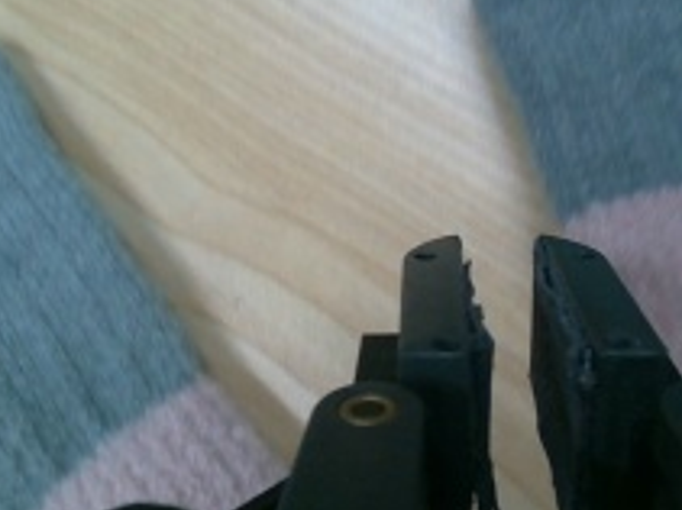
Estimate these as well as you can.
the point at [635, 224]/the point at [357, 175] farther from lens: point at [357, 175]
the point at [534, 453]/the point at [82, 240] farther from lens: point at [82, 240]
the point at [434, 150] z distance from camera (meters): 0.145
lens-to-point at [14, 447] distance (meters): 0.148
